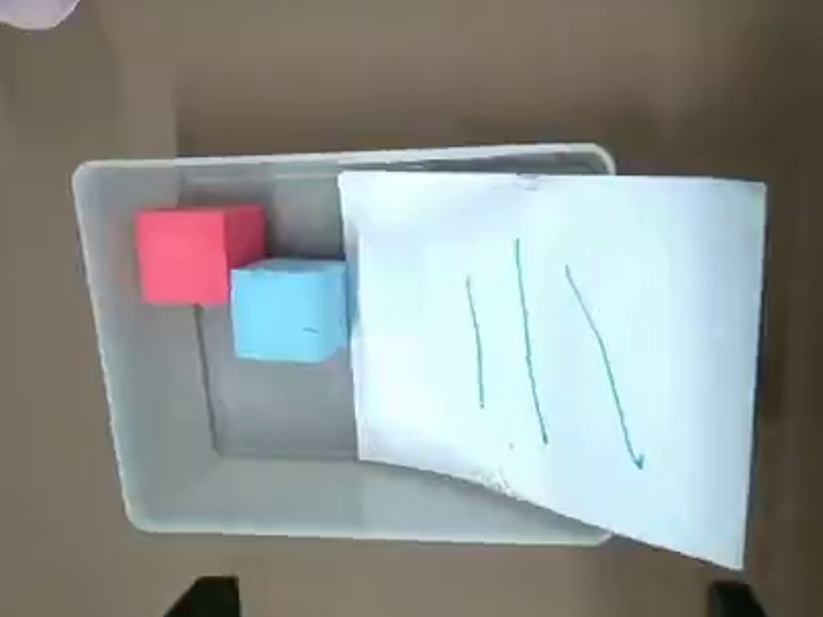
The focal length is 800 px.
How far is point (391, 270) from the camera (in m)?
0.555
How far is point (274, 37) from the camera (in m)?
0.534
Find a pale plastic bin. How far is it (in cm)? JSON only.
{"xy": [233, 446], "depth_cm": 61.2}
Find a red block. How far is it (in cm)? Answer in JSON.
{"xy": [186, 246], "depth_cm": 51.2}
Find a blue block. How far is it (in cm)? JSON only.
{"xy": [286, 301], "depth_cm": 51.5}
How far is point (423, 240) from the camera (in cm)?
53.7
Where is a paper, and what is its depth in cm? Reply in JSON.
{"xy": [554, 342], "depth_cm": 48.3}
